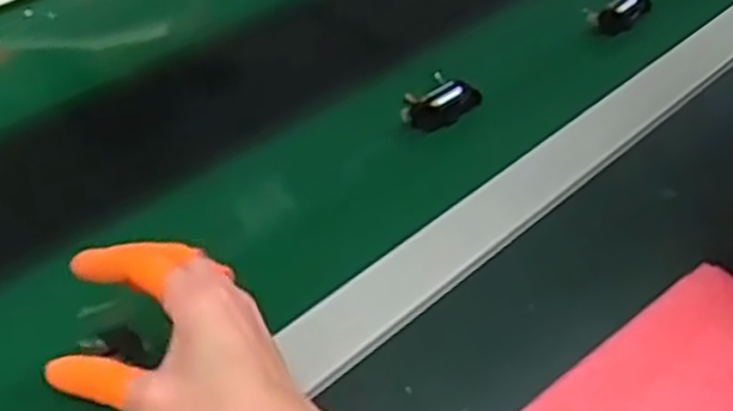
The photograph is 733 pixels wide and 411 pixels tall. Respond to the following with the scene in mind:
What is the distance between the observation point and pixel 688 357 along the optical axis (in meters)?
0.474

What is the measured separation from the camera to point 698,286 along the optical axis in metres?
0.509

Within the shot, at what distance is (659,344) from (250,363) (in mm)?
228

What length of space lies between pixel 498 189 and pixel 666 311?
12.0 centimetres

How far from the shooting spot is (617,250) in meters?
0.553

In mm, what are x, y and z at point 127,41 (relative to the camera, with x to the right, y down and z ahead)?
(-194, -133, 742)

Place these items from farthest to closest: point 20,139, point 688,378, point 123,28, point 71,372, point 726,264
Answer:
point 123,28, point 20,139, point 726,264, point 688,378, point 71,372

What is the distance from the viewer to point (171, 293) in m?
0.378

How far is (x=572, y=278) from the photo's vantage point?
1.792ft

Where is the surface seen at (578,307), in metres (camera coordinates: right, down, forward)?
(0.125, 0.060, 0.537)

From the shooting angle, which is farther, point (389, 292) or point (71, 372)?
point (389, 292)

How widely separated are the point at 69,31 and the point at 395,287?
1.283 ft

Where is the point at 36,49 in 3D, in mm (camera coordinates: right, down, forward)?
(-257, -122, 714)

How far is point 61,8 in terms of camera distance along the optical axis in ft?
2.428

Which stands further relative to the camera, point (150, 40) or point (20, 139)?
point (150, 40)

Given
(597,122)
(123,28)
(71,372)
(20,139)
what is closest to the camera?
(71,372)

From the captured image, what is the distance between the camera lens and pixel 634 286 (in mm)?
536

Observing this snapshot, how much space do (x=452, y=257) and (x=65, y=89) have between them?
365 millimetres

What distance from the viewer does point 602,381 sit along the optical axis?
46.0 cm

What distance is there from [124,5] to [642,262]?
47.1cm

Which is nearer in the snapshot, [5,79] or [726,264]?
[726,264]

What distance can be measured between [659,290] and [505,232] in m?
0.095

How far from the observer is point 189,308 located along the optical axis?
0.375 m
